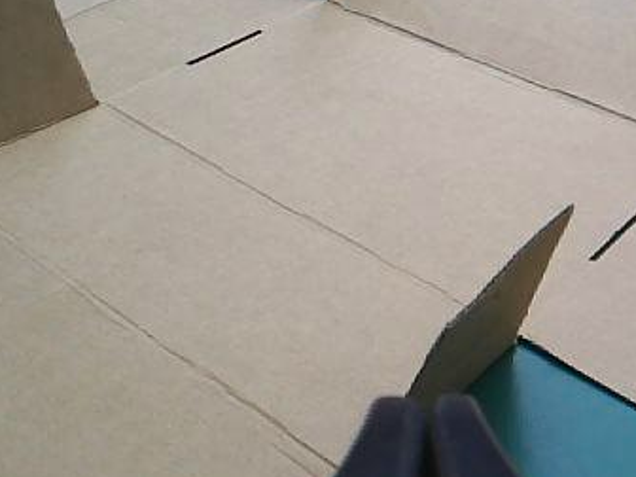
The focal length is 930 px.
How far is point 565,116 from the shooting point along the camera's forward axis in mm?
504

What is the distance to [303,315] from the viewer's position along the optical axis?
389 millimetres

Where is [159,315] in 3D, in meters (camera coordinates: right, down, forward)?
(-0.064, 0.031, 0.392)

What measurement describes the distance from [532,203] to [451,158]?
0.174 feet

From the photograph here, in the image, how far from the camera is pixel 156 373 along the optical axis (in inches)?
14.45

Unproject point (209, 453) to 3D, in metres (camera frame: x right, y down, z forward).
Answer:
(-0.038, 0.075, 0.337)

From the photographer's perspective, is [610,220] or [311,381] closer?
[311,381]

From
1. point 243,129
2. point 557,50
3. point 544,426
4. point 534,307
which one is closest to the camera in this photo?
point 544,426

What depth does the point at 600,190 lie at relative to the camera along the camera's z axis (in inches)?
17.77

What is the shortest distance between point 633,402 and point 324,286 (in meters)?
0.135

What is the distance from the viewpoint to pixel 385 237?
1.399ft

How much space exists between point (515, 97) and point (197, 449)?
284 mm

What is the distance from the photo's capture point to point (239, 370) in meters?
0.366

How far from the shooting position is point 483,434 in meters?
0.105

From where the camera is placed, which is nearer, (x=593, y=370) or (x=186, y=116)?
(x=593, y=370)

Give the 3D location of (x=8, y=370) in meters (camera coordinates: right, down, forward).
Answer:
(-0.116, 0.050, 0.371)

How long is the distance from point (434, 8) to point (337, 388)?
1.085ft

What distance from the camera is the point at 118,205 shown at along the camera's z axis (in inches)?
17.71

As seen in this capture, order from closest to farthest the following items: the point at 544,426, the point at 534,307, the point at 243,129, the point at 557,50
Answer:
1. the point at 544,426
2. the point at 534,307
3. the point at 243,129
4. the point at 557,50

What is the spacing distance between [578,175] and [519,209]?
4.4 cm

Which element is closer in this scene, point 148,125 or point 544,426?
point 544,426

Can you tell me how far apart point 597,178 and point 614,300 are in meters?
0.089

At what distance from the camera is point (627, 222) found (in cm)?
43.1
